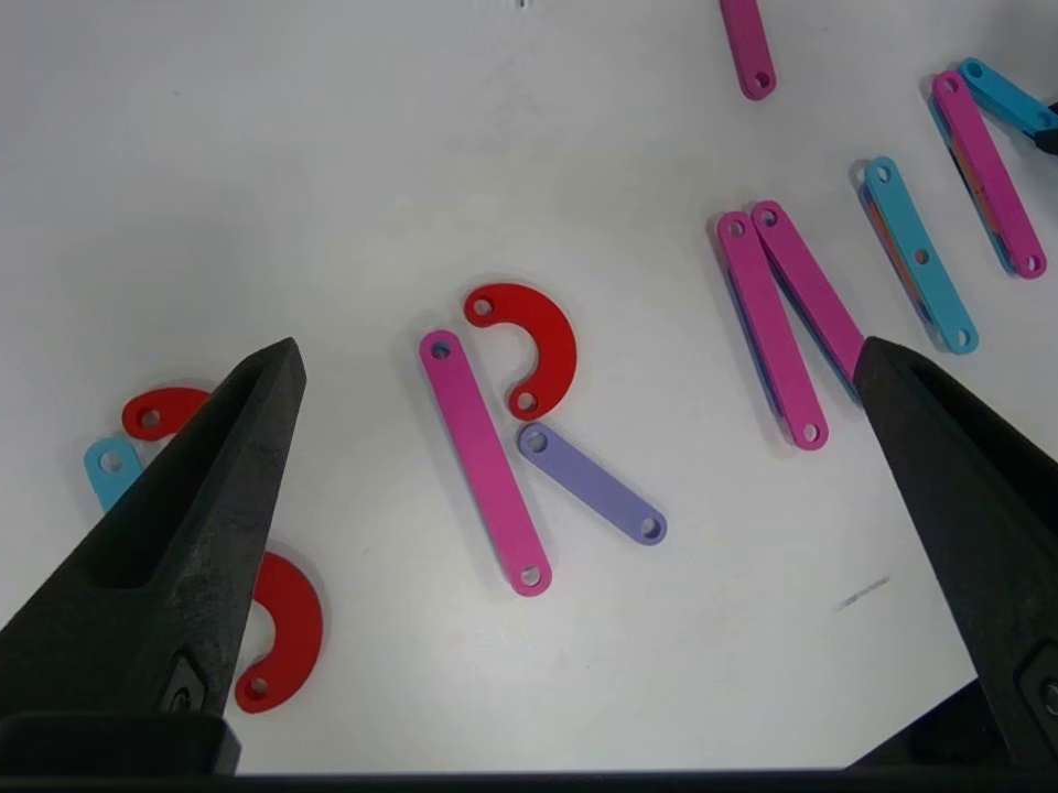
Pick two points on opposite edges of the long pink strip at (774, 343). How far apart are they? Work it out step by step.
Actual span ~ 12.9 cm
Endpoints: (728, 214), (812, 449)
Span in pixels = sqrt((812 - 728)**2 + (449 - 214)**2) = 250 px
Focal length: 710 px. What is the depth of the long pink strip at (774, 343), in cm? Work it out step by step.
Distance = focal length * actual span / span in pixels = 710 * 12.9 / 250 = 36.6 cm
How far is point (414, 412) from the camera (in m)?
0.34
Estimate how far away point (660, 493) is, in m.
0.36
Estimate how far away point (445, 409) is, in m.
0.33
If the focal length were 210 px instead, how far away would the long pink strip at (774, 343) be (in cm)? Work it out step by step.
Distance = focal length * actual span / span in pixels = 210 * 12.9 / 250 = 10.8 cm
